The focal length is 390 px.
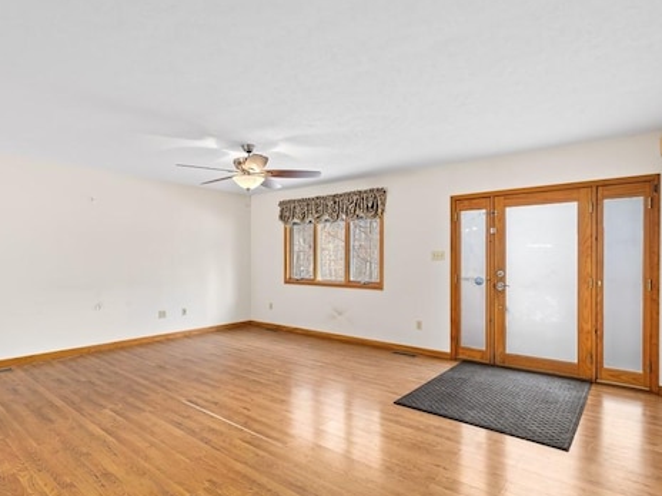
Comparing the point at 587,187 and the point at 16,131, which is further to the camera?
the point at 587,187

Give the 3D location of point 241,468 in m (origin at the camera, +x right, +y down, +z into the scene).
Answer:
(-0.56, 1.36, 2.33)

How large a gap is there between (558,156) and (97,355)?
6029 mm

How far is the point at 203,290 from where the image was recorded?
21.4 feet

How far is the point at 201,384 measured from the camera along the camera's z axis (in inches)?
152

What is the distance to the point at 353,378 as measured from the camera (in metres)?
4.23

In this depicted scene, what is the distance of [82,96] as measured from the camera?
9.10ft

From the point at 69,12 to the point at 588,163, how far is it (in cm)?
472

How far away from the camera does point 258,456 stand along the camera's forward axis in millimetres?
2474

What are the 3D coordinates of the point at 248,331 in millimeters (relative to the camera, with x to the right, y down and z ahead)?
(-1472, 1475, 6757)

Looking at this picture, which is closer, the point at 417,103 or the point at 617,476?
the point at 617,476

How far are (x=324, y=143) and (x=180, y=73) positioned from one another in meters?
1.87

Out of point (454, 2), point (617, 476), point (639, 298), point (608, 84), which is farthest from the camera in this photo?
point (639, 298)

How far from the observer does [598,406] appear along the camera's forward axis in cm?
366

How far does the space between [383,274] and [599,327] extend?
98.6 inches

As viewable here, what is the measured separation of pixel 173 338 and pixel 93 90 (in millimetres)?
4232

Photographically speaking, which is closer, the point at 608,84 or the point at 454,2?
the point at 454,2

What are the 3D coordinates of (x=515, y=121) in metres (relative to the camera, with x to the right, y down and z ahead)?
(1.58, -1.10, 3.70)

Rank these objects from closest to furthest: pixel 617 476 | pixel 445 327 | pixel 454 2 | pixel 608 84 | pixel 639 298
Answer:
pixel 454 2 < pixel 617 476 < pixel 608 84 < pixel 639 298 < pixel 445 327

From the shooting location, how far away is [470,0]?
198cm

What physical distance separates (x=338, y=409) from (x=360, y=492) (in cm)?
118

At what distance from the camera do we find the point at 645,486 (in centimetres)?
239

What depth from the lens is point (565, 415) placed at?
3419 millimetres
